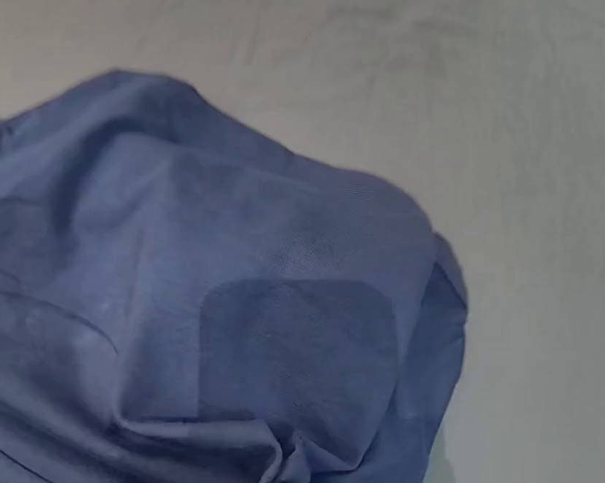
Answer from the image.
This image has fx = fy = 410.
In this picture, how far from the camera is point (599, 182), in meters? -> Looks like 0.231 meters.
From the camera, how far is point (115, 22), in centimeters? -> 22.9 centimeters, roughly.
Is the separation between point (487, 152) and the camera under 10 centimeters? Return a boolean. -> False
